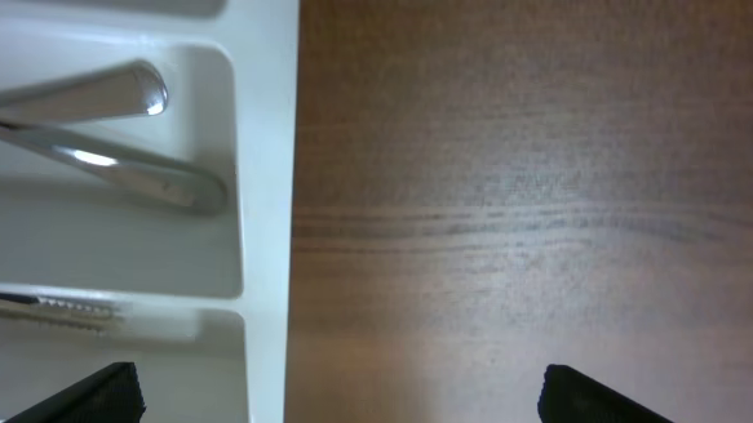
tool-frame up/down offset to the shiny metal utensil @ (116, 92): Up: 53 millimetres.
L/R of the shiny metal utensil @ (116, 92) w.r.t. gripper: Left.
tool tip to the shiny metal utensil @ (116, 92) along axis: 99 millimetres.
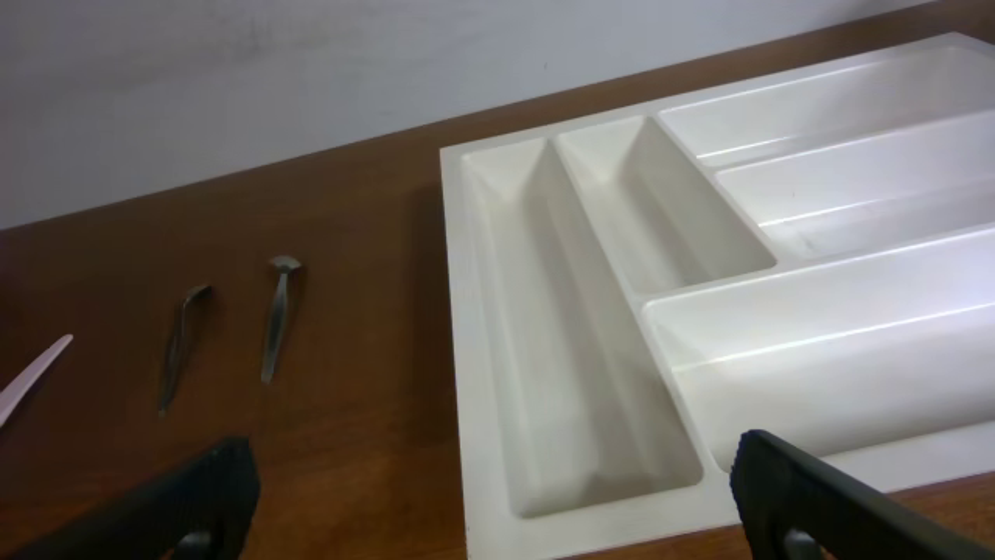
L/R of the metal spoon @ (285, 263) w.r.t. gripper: Left.
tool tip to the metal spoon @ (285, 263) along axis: 317 millimetres.
